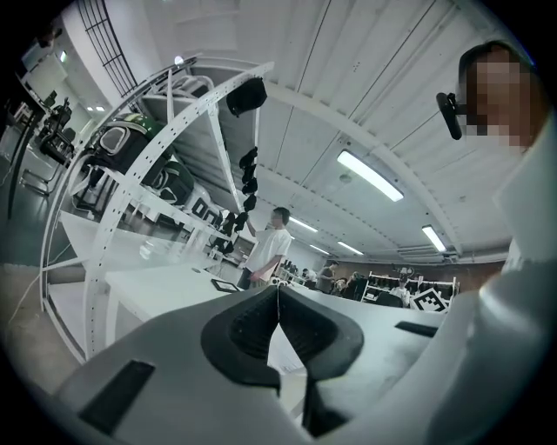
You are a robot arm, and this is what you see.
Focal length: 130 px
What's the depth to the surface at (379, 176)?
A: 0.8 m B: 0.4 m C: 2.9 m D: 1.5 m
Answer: D
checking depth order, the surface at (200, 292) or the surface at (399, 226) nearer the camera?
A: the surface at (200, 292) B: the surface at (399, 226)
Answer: A
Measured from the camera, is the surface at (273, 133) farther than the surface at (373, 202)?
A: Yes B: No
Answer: B
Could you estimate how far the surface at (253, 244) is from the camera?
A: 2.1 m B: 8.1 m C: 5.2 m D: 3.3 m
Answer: C
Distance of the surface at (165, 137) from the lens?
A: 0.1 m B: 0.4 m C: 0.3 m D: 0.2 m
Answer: C
